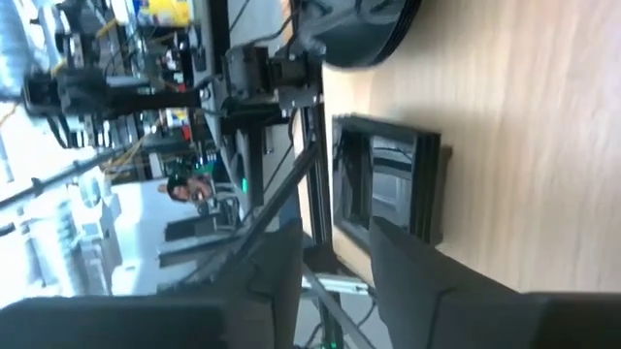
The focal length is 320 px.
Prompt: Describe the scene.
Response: The view is turned sideways, showing a light wood-grain tabletop with a black square tray-like object and a round black object near its edge. Dark gripper fingers reach in from the bottom. Beyond the table is a cluttered, blurry room with metal frames, cables, equipment and a person in the background.

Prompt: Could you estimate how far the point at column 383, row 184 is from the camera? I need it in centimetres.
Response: I'd say 14.0 centimetres.

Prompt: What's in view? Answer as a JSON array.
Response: ["wood-grain tabletop", "black square tray-like object", "round black object", "dark gripper fingers", "metal frames", "cables", "person", "cluttered equipment"]

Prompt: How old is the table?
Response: Can't tell from the photo.

